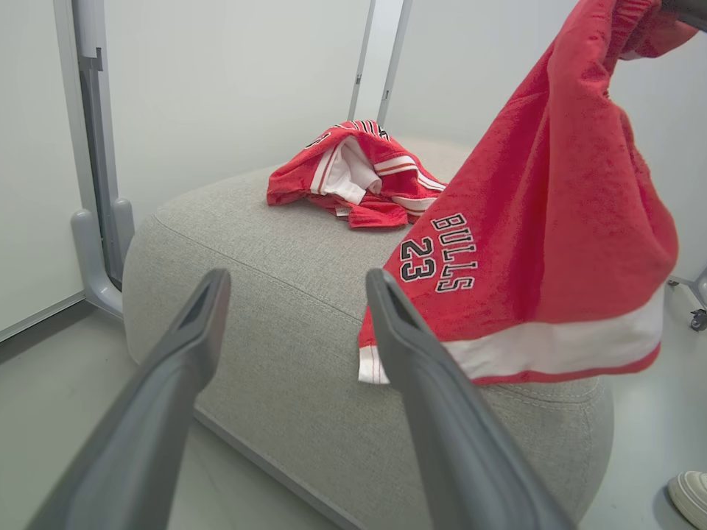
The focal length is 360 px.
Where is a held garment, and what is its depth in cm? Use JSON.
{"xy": [537, 221], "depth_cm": 22.3}
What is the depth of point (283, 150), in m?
1.121
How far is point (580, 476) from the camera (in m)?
0.256
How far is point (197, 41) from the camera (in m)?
0.693
